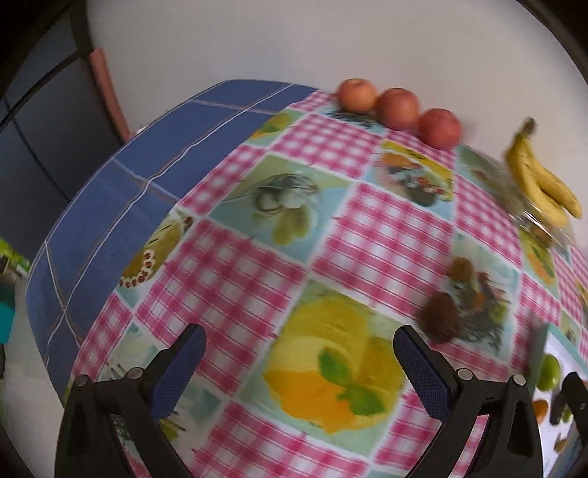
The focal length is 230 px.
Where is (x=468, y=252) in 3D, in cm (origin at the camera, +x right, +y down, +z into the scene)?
(18.8, -0.6, 19.8)

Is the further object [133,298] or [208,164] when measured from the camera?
[208,164]

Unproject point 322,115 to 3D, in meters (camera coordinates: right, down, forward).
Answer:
(0.041, -0.235, 0.315)

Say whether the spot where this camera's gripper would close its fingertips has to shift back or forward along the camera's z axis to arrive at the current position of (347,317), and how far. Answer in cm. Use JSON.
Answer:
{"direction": "forward", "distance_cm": 4.5}

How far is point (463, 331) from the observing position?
0.163 meters

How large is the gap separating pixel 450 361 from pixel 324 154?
0.269 metres

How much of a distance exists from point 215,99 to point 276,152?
0.930ft

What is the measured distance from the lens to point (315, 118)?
309mm

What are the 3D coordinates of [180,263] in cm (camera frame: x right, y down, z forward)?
(-11.4, 0.4, 19.8)

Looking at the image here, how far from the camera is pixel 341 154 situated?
0.861ft

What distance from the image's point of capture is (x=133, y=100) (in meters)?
0.656

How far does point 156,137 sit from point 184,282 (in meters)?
0.326

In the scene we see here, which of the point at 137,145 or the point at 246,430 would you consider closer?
the point at 246,430

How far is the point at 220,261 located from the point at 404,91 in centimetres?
37.1

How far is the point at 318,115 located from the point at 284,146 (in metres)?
0.108

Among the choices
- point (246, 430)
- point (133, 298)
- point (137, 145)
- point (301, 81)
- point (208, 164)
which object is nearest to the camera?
point (246, 430)

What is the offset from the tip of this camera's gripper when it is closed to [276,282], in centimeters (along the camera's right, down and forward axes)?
(-1.8, -1.5, 5.9)

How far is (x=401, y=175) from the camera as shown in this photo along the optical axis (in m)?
0.246

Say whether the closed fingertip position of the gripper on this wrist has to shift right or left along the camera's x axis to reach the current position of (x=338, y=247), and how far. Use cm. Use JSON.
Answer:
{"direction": "right", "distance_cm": 3.8}

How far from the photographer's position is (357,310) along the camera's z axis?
177 mm

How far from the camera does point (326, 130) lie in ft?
0.949

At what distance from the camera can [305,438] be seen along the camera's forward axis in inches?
5.12

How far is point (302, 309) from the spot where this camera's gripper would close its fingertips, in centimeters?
4.8

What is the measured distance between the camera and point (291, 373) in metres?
0.155

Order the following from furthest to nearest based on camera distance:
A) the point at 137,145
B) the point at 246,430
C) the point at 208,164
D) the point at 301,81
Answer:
the point at 301,81 > the point at 137,145 > the point at 208,164 > the point at 246,430

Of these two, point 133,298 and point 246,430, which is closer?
point 246,430

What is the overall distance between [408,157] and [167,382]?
34.1 centimetres
